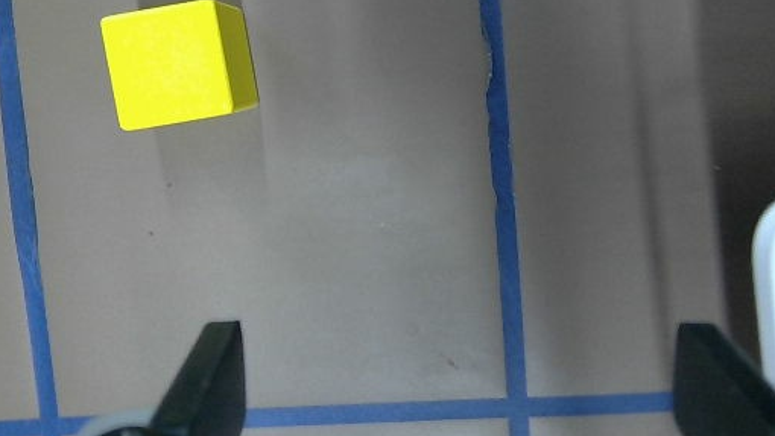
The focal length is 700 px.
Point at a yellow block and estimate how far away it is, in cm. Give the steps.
Position in the image: (180, 66)
Edge pixels: (110, 75), (248, 50)
Size in the image = sqrt((248 - 110)**2 + (75 - 50)**2) = 140 px
Real size ~ 6.1 cm
Depth = focal length * real size / size in the image = 700 * 6.1 / 140 = 30.5 cm
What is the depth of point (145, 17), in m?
0.293
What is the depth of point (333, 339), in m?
0.349
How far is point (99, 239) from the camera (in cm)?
35.1
